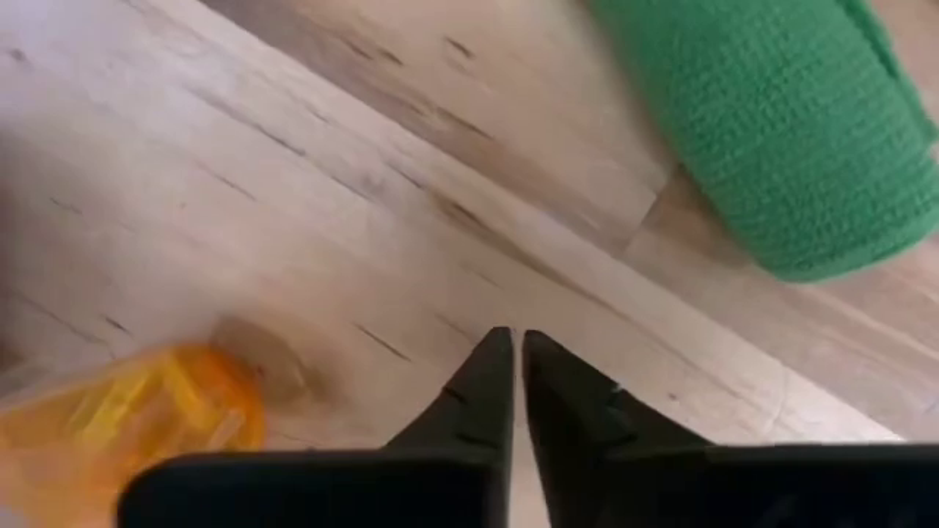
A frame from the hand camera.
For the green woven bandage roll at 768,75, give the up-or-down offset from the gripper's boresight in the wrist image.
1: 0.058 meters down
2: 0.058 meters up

2

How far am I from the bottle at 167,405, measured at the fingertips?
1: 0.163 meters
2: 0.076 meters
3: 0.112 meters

2

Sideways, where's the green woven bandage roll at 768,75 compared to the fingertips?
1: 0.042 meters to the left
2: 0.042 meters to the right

2

